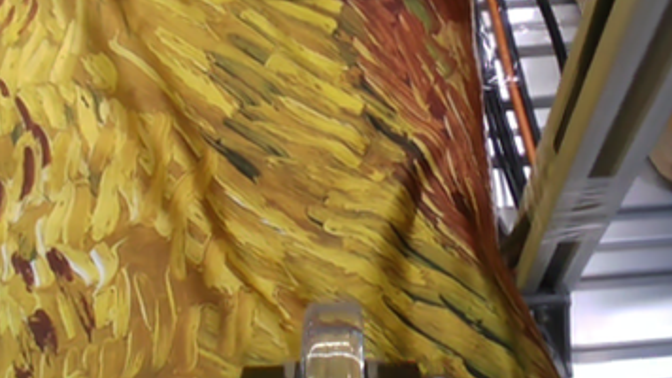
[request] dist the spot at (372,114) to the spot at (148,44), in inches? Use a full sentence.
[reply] Measured point to point, the spot at (372,114) and the spot at (148,44) are 6.2 inches apart.
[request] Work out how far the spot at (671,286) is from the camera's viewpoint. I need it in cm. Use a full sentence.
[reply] In camera coordinates, the spot at (671,286) has a depth of 48.3 centimeters.
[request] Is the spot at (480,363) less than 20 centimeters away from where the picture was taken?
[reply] No.
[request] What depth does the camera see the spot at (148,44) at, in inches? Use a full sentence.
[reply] In this image, the depth of the spot at (148,44) is roughly 22.0 inches.
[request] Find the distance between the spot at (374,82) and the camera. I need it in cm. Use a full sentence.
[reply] From where the picture was taken, the spot at (374,82) is about 54.6 centimeters away.
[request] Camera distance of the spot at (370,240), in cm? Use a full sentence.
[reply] In camera coordinates, the spot at (370,240) has a depth of 48.5 centimeters.
